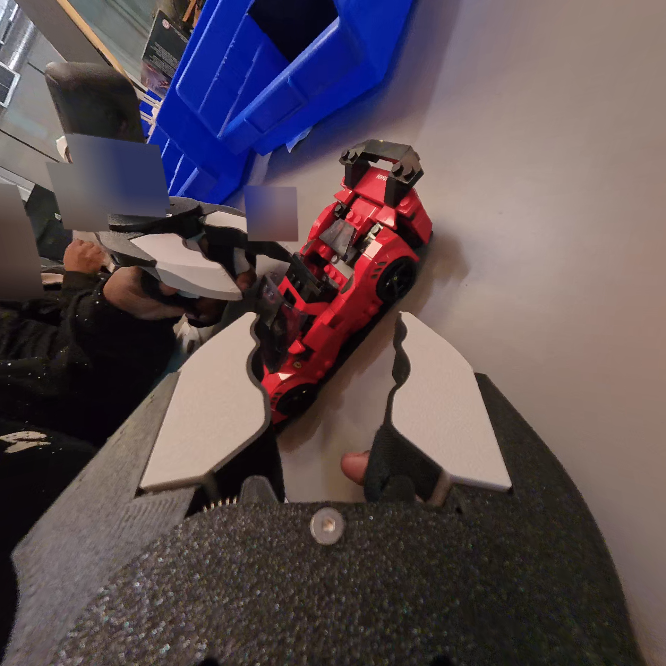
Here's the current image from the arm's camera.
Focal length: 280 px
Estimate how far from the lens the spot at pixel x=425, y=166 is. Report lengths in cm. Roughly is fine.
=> 17cm
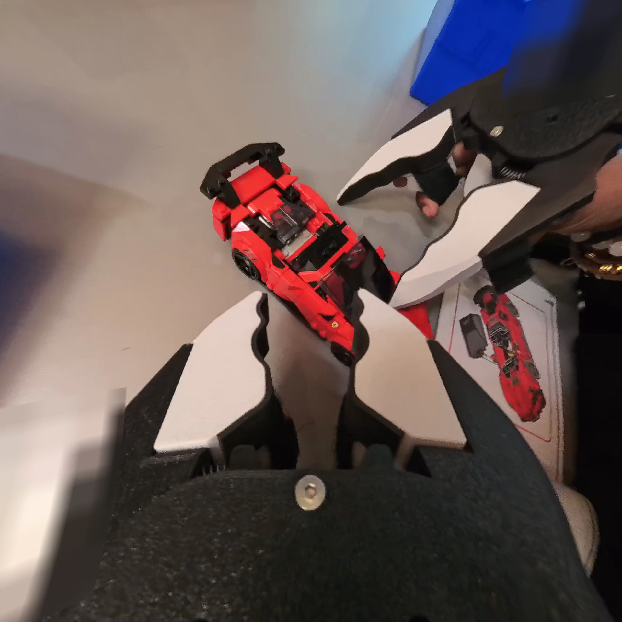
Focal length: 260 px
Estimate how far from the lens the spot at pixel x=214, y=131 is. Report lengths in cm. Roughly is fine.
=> 21cm
